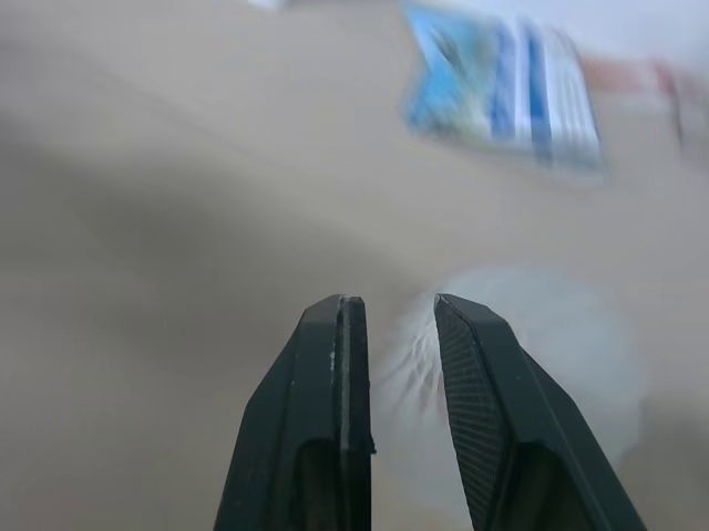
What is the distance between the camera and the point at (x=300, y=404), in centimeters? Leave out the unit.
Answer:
6.3
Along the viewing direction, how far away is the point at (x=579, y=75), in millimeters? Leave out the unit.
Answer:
305
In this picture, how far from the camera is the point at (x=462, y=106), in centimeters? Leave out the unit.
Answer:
27.3
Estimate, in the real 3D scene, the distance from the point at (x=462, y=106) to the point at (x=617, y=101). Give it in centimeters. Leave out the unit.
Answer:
15.2
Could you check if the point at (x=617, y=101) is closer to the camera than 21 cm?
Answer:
Nope.
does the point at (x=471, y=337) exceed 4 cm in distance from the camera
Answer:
Yep.
